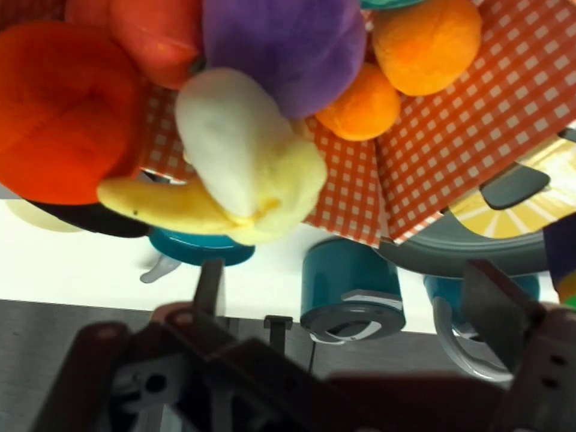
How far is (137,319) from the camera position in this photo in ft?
3.752

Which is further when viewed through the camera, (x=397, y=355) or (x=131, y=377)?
(x=397, y=355)

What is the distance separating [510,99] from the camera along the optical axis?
9.60 inches

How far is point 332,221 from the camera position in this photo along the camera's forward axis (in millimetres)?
301

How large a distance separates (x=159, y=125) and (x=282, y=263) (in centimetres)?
35.4

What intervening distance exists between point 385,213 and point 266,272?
0.306 meters

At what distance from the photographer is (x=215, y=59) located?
0.183 m

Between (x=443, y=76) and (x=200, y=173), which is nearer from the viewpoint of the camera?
(x=200, y=173)

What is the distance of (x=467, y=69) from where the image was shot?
26.7 cm

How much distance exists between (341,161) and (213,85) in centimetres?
16.1

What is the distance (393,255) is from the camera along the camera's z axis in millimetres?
490

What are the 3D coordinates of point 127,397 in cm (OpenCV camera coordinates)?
(-4.0, 4.5, 10.6)

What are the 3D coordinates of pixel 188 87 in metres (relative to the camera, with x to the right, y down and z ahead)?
(-0.040, -0.051, 0.174)

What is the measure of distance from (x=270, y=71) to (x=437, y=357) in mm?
1180

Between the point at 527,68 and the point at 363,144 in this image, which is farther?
the point at 363,144

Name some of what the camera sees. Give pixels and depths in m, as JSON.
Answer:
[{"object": "red-and-white checked basket", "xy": [494, 114], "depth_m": 0.252}, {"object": "teal pot", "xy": [348, 282], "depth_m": 0.471}, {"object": "purple plush toy", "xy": [284, 54], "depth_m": 0.175}, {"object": "yellow plush toy", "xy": [236, 174], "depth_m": 0.170}]

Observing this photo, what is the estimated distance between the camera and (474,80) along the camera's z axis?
0.864 ft

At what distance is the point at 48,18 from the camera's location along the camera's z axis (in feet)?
0.732
